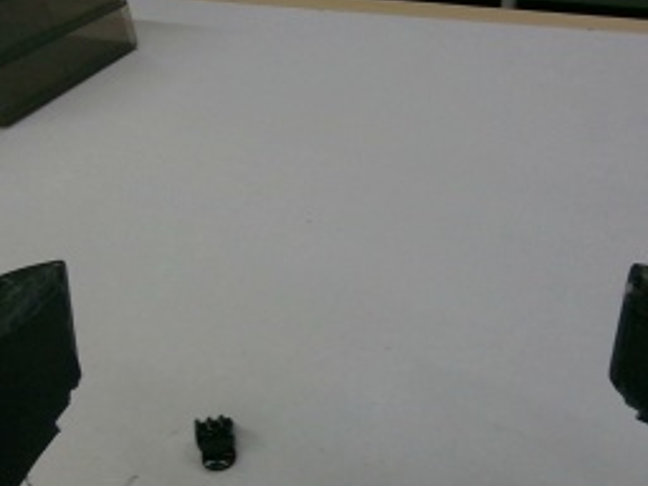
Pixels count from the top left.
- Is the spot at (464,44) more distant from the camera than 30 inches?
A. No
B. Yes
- A
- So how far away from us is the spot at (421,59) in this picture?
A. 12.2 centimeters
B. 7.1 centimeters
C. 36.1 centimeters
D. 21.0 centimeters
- C
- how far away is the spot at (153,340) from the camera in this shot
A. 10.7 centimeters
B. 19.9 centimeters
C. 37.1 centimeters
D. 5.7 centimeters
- B
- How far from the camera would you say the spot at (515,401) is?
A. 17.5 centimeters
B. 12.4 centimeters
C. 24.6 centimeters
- A
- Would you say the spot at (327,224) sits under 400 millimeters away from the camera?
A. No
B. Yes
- B
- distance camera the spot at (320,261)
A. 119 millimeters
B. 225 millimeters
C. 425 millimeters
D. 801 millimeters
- B
